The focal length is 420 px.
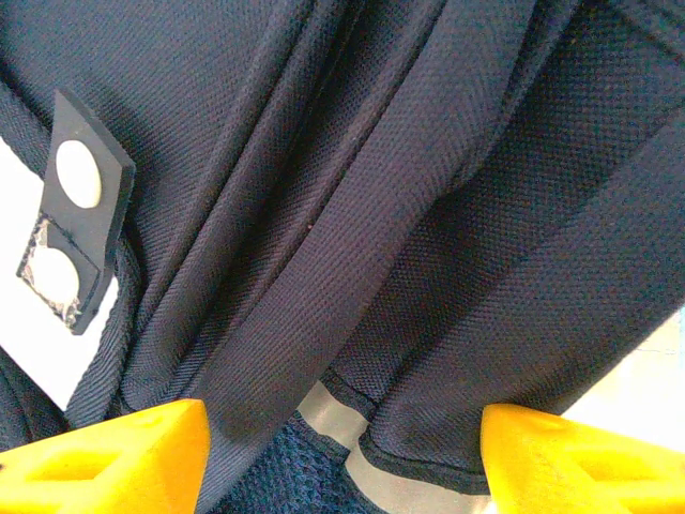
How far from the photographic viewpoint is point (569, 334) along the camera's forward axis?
0.08m

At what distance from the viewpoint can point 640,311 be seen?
0.07m

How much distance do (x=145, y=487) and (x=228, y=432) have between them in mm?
38

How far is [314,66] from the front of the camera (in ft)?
0.27

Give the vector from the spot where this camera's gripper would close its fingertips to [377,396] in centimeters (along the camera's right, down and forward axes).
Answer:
(0.8, -0.3, 0.9)

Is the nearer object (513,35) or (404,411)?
(513,35)

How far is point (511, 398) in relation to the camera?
0.281 ft

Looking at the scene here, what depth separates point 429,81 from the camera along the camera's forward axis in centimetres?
7.0

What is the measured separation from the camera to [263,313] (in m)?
0.09

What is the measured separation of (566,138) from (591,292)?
28mm

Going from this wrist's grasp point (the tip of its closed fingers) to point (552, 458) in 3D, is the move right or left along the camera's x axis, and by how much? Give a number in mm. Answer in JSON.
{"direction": "right", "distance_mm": 33}

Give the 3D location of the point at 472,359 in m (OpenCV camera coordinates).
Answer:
(0.026, 0.020, 0.084)

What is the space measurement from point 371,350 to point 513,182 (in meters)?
0.05

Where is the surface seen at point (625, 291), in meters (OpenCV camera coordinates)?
(0.050, 0.006, 0.073)

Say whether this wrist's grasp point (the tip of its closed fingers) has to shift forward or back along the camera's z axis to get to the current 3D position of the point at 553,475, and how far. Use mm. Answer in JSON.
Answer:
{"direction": "back", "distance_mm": 30}

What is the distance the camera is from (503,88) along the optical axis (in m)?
0.07

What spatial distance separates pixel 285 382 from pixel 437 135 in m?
0.06

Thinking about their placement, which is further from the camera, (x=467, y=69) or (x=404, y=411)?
(x=404, y=411)

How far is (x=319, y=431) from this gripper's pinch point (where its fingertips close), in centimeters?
2.3

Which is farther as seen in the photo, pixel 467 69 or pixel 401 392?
pixel 401 392

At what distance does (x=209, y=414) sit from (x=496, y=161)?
8.9 cm

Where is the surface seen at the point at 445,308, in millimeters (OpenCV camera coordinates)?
(22, 10, 90)

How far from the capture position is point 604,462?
70mm

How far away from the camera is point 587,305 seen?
2.97 inches
